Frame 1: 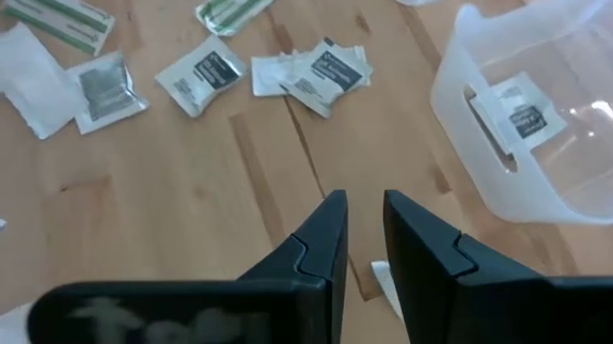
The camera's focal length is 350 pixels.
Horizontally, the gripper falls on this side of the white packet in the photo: right
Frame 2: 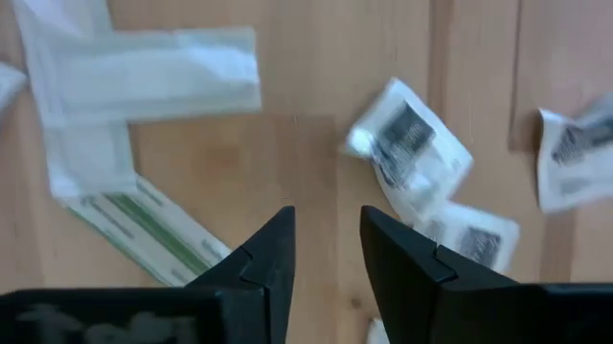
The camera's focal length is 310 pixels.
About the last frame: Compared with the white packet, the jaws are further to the left in the image.
